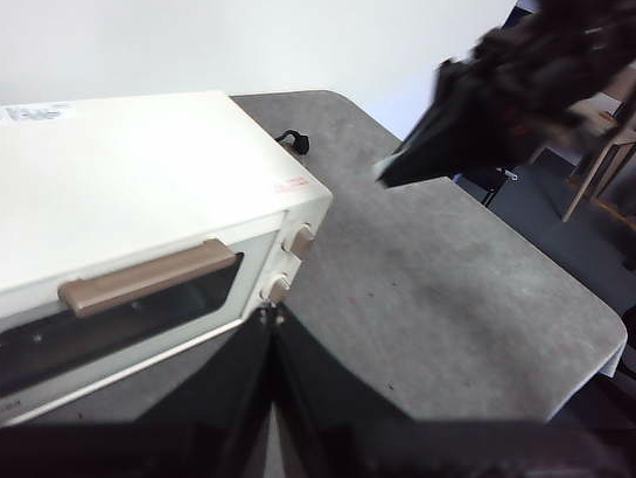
How far forward is the oven near (88, 188), measured from the fingertips along where the gripper points?

28.7 centimetres

Is the target, the oven near (88, 188), left or right of where the fingers are?

Left

